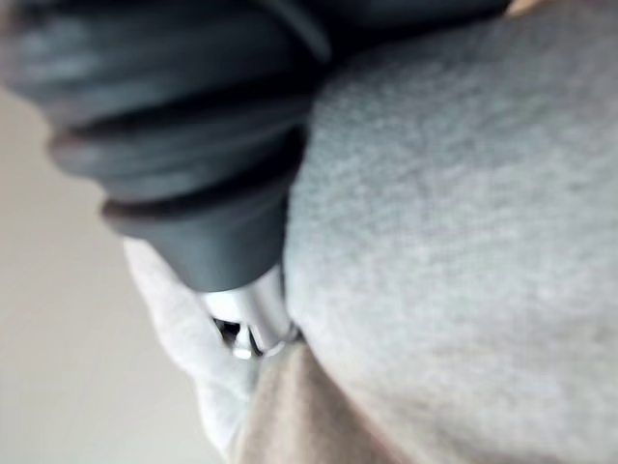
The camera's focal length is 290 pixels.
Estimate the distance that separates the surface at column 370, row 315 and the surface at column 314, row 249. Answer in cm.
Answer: 1.8
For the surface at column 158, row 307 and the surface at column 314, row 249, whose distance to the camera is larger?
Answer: surface at column 158, row 307
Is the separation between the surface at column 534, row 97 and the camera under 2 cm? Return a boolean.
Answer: False
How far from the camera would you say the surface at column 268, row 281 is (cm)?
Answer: 7.2
